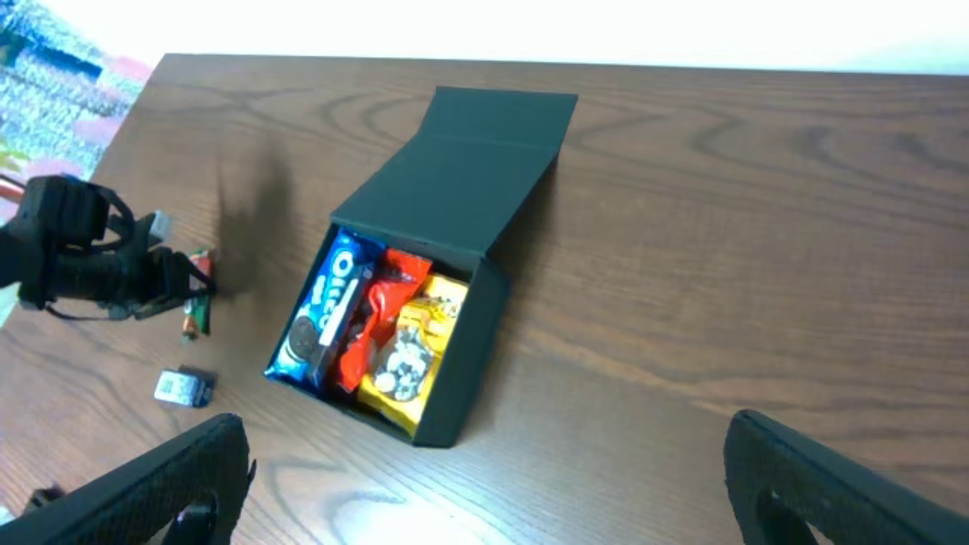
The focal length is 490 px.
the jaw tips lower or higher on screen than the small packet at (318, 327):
lower
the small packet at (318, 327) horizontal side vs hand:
left
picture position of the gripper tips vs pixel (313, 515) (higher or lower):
higher
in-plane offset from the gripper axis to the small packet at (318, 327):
0.168 m left, 0.192 m down
